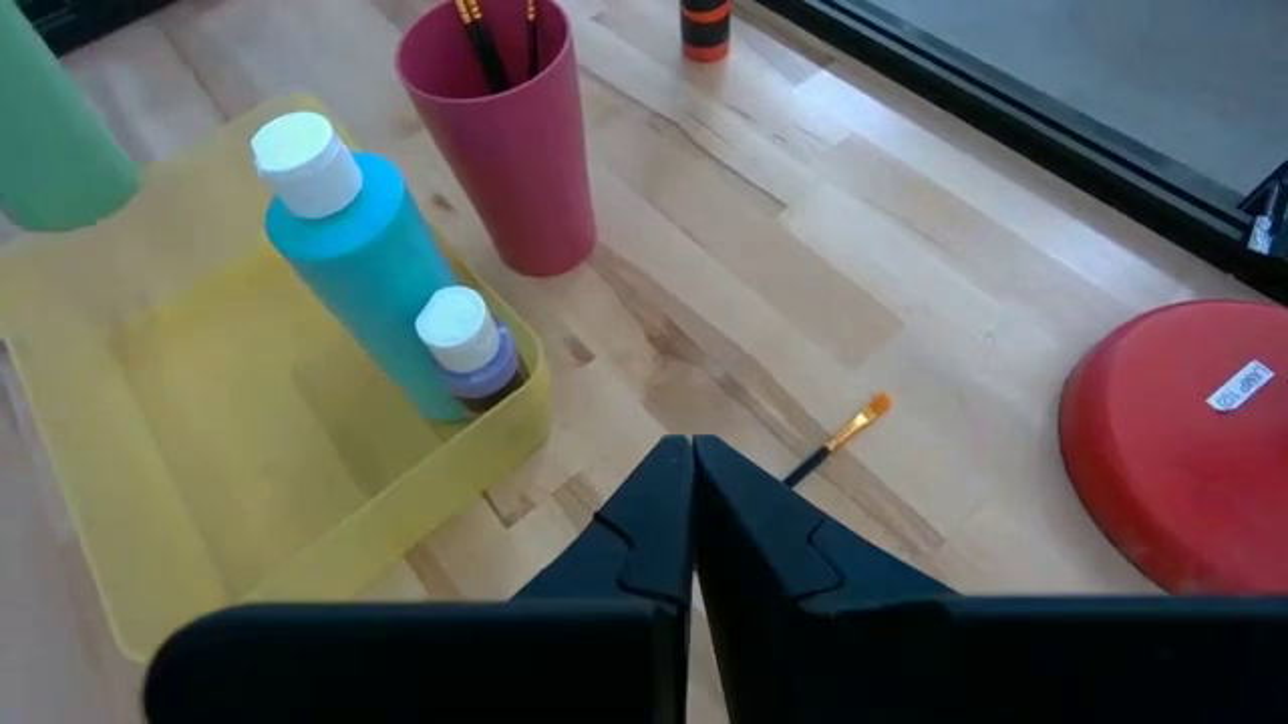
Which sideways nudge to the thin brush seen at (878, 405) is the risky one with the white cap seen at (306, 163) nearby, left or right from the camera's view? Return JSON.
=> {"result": "left"}
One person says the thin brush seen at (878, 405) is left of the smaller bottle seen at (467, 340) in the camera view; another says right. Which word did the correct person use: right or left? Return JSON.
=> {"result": "right"}
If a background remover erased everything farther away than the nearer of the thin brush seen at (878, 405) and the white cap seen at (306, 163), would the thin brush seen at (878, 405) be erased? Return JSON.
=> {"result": "yes"}
